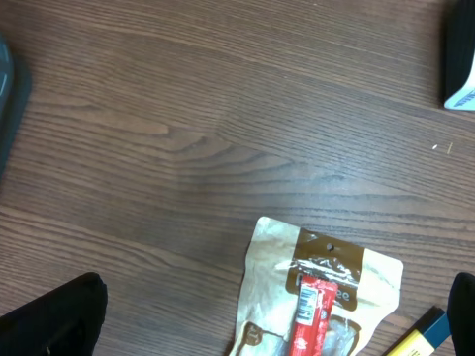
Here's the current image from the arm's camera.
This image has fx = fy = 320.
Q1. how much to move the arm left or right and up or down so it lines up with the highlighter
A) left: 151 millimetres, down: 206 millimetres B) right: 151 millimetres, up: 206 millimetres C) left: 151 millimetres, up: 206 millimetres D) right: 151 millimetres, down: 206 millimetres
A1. D) right: 151 millimetres, down: 206 millimetres

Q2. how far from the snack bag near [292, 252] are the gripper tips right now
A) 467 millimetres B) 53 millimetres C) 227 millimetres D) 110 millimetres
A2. C) 227 millimetres

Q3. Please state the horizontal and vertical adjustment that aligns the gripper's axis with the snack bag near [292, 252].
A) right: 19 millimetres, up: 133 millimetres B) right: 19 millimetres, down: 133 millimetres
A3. B) right: 19 millimetres, down: 133 millimetres

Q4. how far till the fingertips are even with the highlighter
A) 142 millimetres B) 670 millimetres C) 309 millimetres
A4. A) 142 millimetres

